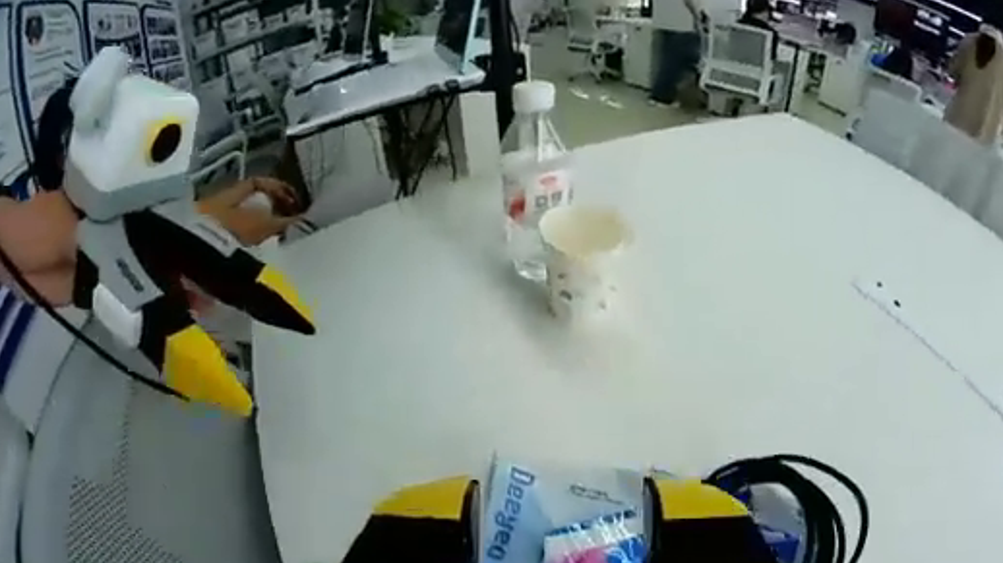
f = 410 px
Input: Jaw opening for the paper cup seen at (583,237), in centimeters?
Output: approximately 5.1 cm
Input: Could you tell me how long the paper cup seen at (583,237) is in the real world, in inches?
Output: approximately 3.5 in
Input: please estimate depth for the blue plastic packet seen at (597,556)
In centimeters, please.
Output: approximately 18.4 cm
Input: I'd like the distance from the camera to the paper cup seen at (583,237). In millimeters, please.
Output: approximately 323 mm
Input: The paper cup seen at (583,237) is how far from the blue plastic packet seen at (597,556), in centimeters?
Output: approximately 23.2 cm
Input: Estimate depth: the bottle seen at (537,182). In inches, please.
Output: approximately 12.2 in
